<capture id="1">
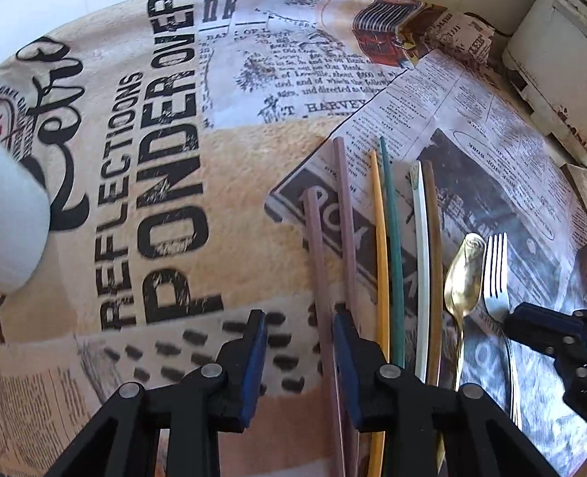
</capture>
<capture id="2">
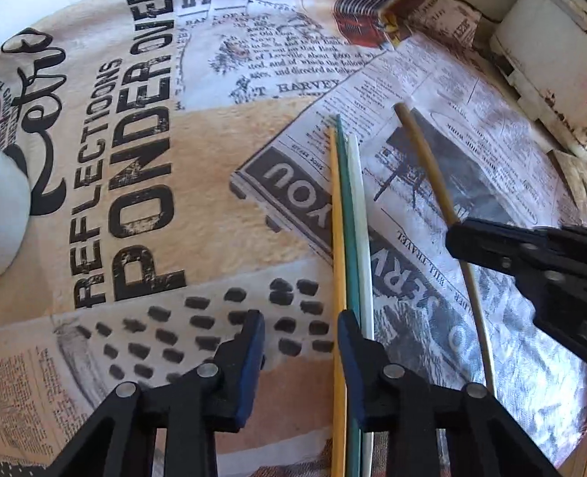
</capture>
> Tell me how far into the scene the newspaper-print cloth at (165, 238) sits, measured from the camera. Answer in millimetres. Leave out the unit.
133
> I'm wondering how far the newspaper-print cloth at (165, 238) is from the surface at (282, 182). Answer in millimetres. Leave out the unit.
69
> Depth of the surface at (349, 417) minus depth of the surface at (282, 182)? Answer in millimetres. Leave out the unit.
-37
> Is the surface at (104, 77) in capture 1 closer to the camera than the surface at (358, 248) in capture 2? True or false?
False.
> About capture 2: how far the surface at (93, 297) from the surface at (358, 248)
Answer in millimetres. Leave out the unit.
144
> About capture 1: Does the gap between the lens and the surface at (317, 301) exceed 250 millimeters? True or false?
False.
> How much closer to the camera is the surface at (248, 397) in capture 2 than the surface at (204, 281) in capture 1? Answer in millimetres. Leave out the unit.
57
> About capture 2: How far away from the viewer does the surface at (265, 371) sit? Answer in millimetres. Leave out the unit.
119
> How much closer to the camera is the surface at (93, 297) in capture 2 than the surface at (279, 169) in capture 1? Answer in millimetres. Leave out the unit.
41
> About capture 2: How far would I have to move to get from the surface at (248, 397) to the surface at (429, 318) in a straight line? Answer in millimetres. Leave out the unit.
108
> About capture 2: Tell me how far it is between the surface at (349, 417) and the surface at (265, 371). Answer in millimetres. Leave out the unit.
47
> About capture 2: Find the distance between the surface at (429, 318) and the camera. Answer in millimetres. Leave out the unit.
136
